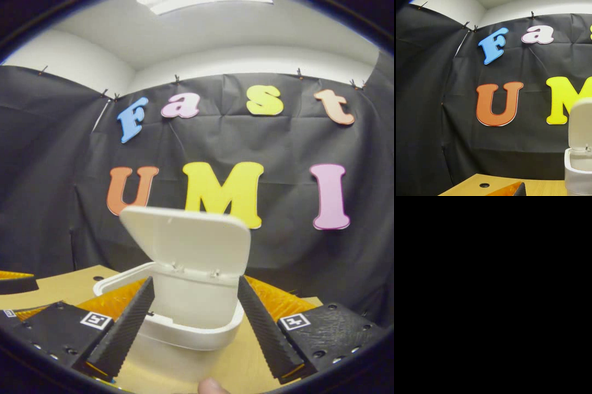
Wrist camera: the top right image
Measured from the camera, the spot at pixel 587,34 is seventy centimetres away.
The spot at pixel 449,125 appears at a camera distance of eighty-eight centimetres.
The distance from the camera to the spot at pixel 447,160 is eighty-two centimetres.
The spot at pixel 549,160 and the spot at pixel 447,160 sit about sixty-five centimetres from each other.
